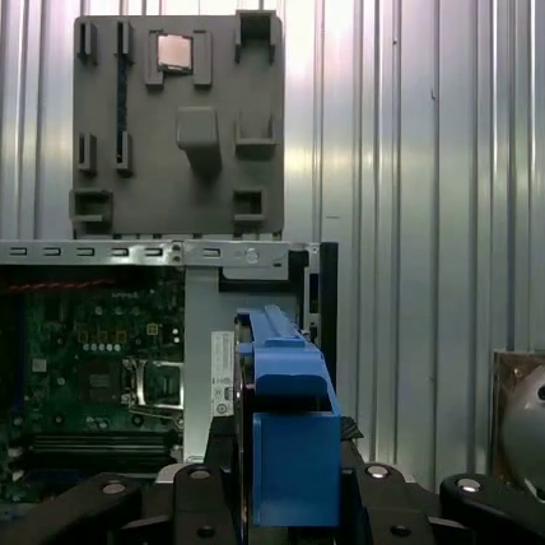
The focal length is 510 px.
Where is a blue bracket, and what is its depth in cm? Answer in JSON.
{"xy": [296, 439], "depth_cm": 11.7}
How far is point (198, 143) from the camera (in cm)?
36.3
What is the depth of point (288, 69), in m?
0.514
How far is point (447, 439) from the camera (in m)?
0.506
